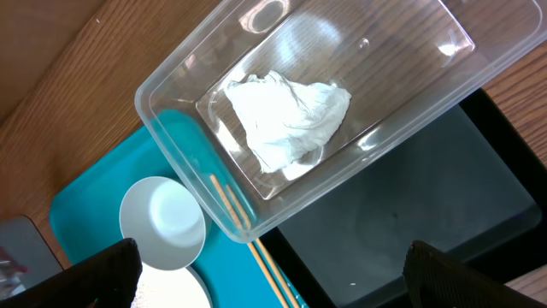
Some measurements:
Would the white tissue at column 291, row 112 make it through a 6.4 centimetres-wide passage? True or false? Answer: false
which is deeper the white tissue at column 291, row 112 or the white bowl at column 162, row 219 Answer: white bowl
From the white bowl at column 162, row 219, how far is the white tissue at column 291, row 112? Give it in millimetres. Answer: 236
